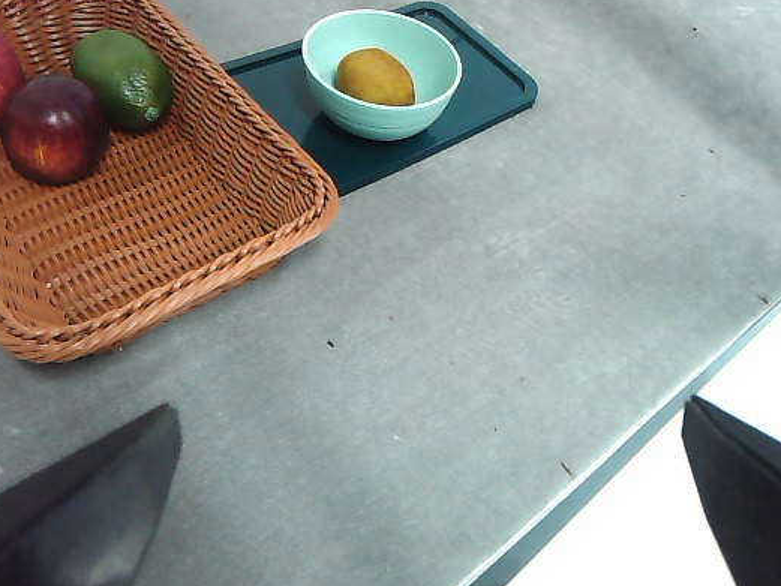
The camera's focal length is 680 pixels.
* **object width the bowl:** 119 mm
* **camera range to the basket:** 441 mm
* **closer one (the dark plate, the bench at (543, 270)):** The bench
* **the bowl camera range:** 503 mm
